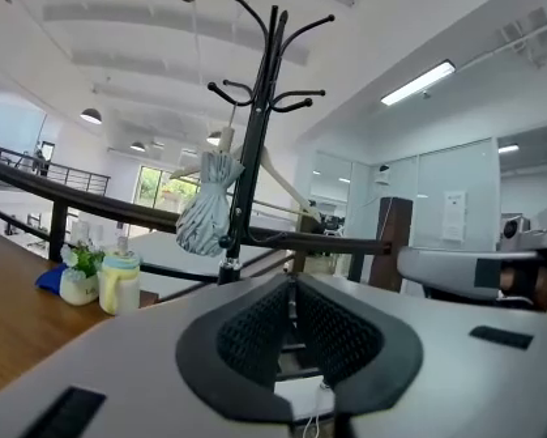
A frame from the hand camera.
<question>Camera-to-spot at pixel x=404, y=54 range?</question>
<answer>0.84 meters from the camera.</answer>
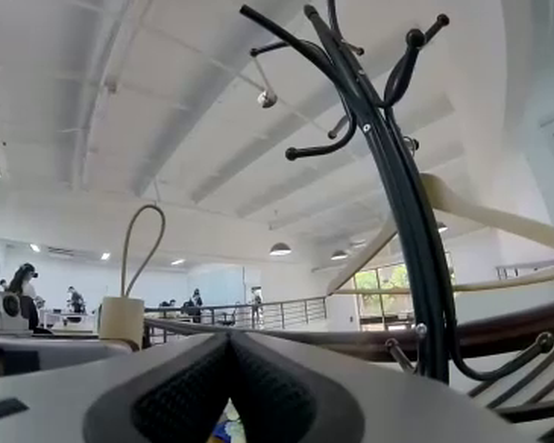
<question>Camera-to-spot at pixel x=257, y=87 range?</question>
<answer>2.09 meters from the camera.</answer>
